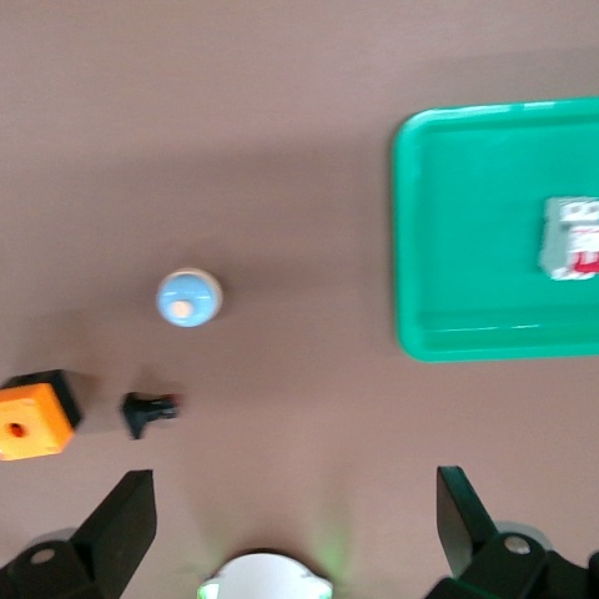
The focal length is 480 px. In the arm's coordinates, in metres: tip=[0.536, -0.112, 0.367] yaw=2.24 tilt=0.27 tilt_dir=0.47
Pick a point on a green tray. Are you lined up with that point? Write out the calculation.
Green tray: pixel (424, 250)
Where the gripper would land: (332, 226)
Offset right in the picture ~ 0.098 m
Offset up in the picture ~ -0.026 m
Picture right, in the arm's axes = (cos(yaw), sin(yaw)) = (cos(2.24), sin(2.24)) = (-0.620, 0.784)
Picture up, in the arm's axes = (-sin(yaw), cos(yaw)) = (-0.784, -0.620)
Move = offset right * picture right + offset up * picture up = 0.098 * (-0.620, 0.784) + (-0.026) * (-0.784, -0.620) = (-0.040, 0.093) m
Goal = tip + move = (0.536, -0.112) + (-0.040, 0.093) = (0.496, -0.019) m
Length of the move = sqrt((-0.040)**2 + 0.093**2) = 0.101 m
Lined up (within 0.02 m)? 0.101 >= 0.02, so no
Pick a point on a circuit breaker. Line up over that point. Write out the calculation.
Circuit breaker: pixel (578, 238)
Where the gripper would land: (332, 226)
Offset right in the picture ~ 0.226 m
Offset up in the picture ~ 0.005 m, ignoring height (the point only appears below the landing spot because of the viewpoint)
Picture right, in the arm's axes = (cos(yaw), sin(yaw)) = (cos(2.24), sin(2.24)) = (-0.620, 0.784)
Picture up, in the arm's axes = (-sin(yaw), cos(yaw)) = (-0.784, -0.620)
Move = offset right * picture right + offset up * picture up = 0.226 * (-0.620, 0.784) + 0.005 * (-0.784, -0.620) = (-0.144, 0.174) m
Goal = tip + move = (0.536, -0.112) + (-0.144, 0.174) = (0.392, 0.062) m
Length of the move = sqrt((-0.144)**2 + 0.174**2) = 0.226 m
Already lined up (within 0.02 m)? 0.226 >= 0.02, so no
